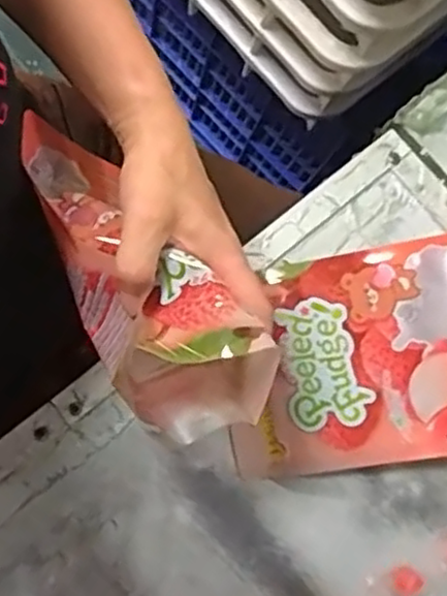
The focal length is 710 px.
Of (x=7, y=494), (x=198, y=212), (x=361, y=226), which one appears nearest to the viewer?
(x=198, y=212)

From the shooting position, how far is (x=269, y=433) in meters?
0.55

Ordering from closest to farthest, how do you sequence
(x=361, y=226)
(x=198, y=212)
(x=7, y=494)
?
(x=198, y=212), (x=7, y=494), (x=361, y=226)

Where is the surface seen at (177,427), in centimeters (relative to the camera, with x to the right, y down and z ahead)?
(-2.7, 7.2, 39.7)

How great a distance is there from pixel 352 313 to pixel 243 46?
1.243 ft

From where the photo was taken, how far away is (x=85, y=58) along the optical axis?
0.41 meters

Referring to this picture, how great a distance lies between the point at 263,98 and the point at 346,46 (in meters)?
0.34

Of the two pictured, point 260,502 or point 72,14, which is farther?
point 260,502

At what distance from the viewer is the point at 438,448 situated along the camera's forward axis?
0.53m

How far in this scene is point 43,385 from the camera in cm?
60.8

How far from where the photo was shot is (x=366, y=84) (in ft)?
2.40

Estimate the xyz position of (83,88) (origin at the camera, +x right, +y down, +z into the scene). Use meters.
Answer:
(-0.089, -0.132, 0.434)

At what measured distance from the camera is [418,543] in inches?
21.70

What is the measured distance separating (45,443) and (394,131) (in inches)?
14.94

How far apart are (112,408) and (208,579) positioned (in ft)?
0.46

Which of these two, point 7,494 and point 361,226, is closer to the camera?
point 7,494

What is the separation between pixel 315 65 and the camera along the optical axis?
2.355ft

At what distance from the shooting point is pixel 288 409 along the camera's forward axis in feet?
1.79

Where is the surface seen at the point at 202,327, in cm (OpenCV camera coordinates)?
(-1.2, 1.5, 36.9)

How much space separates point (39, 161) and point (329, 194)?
0.26 meters

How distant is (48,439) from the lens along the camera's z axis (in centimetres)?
52.3

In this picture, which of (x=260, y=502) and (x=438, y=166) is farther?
(x=438, y=166)
